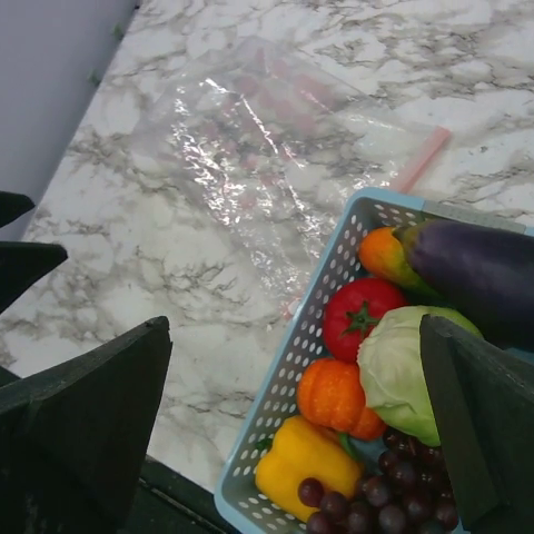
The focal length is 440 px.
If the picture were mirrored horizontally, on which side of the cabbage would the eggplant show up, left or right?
Left
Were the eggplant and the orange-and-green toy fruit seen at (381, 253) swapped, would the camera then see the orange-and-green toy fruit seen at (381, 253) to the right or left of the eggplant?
Right
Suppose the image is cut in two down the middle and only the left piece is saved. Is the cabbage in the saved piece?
No
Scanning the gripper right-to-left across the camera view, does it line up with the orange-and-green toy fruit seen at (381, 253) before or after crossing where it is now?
Before
